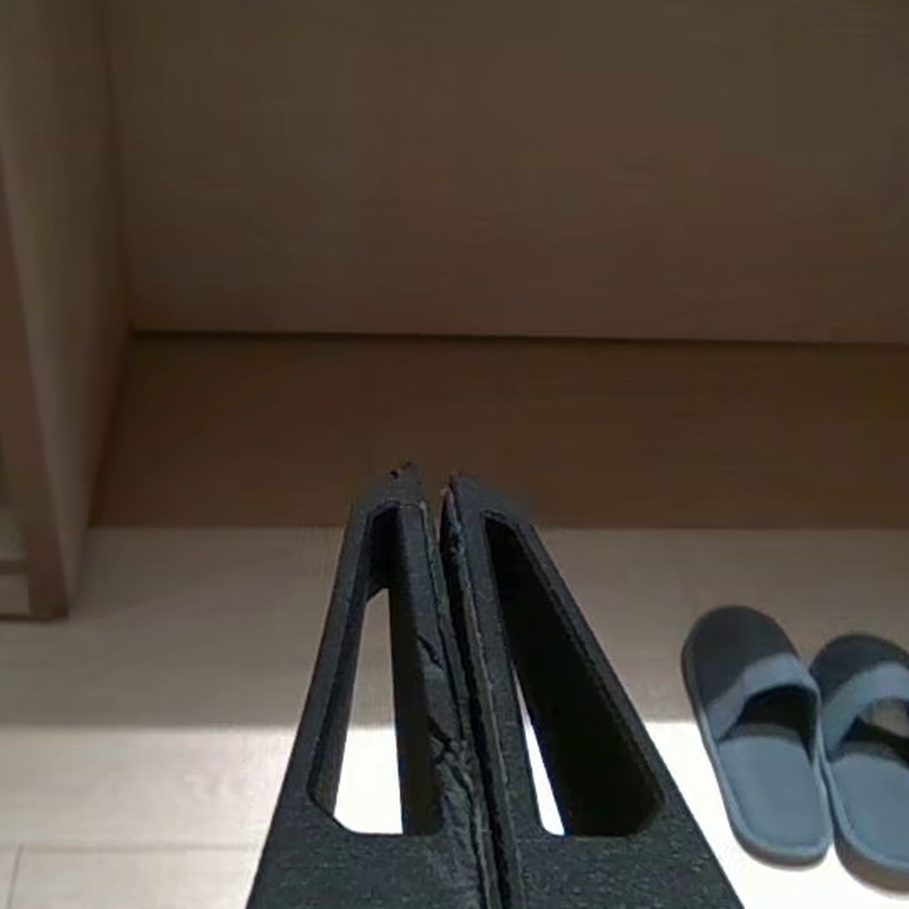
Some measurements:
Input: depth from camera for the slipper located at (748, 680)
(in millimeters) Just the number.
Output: 926
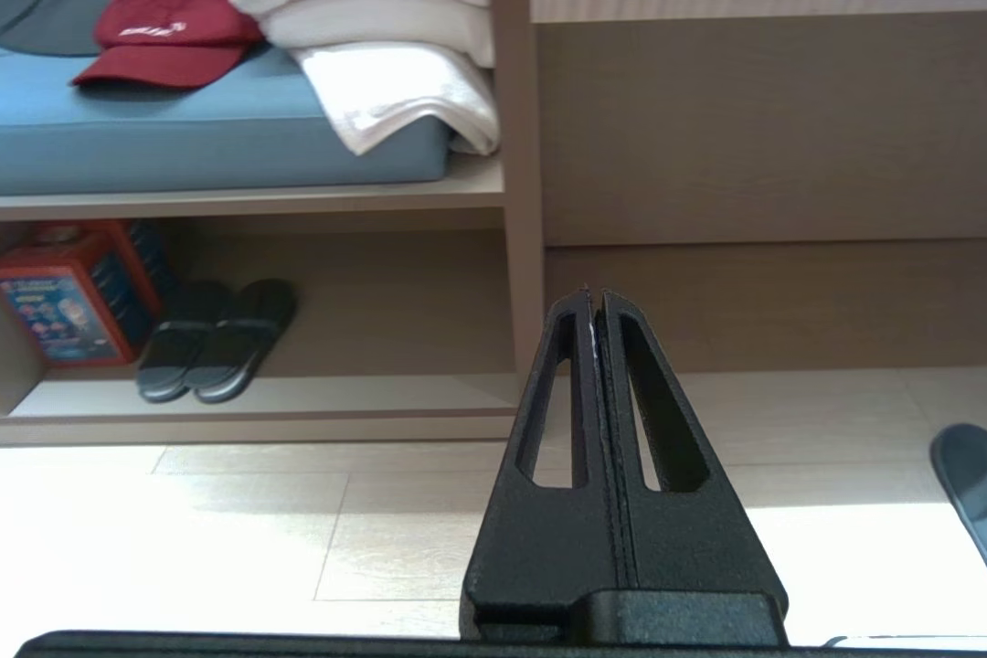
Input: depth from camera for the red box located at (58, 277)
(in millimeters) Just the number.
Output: 864
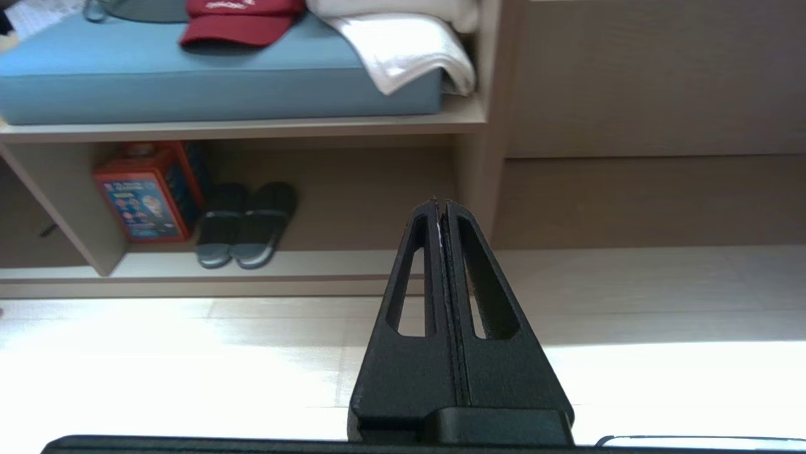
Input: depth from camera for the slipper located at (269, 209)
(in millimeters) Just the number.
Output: 991
